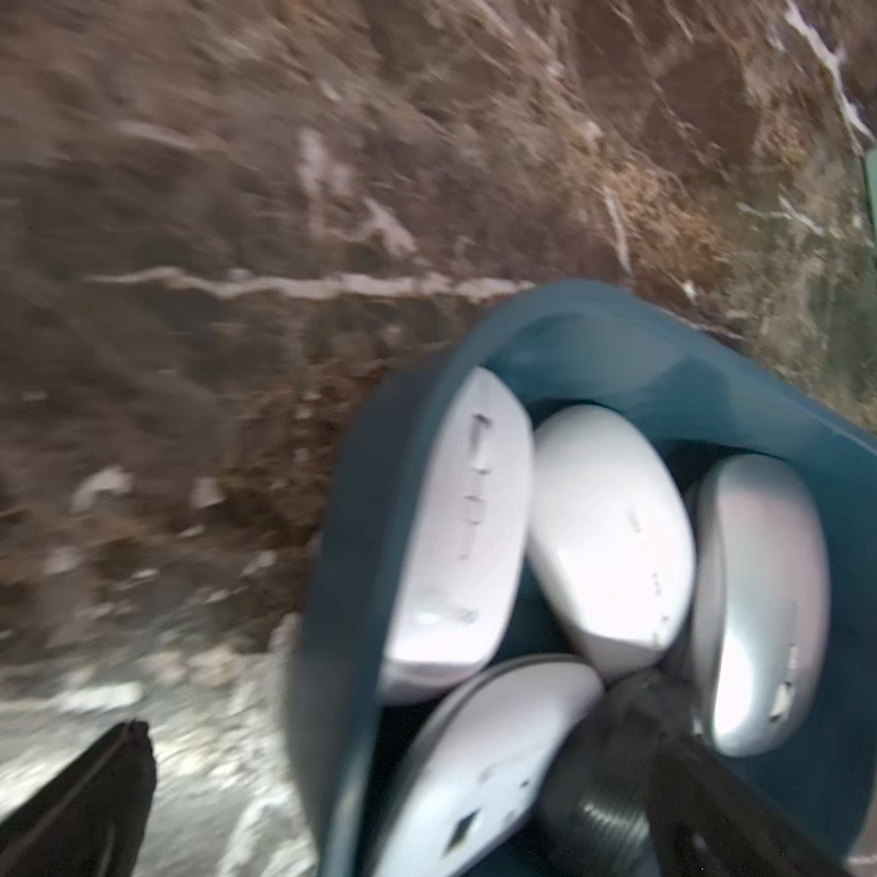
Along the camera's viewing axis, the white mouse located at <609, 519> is 17.4cm out.
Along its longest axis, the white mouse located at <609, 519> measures 9.4cm.
